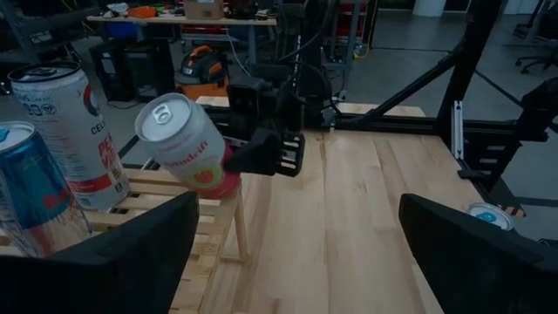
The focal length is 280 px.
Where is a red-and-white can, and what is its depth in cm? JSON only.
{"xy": [180, 138], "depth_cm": 27.3}
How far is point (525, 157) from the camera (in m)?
2.231
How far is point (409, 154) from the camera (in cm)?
72.4
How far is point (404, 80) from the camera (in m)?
3.522
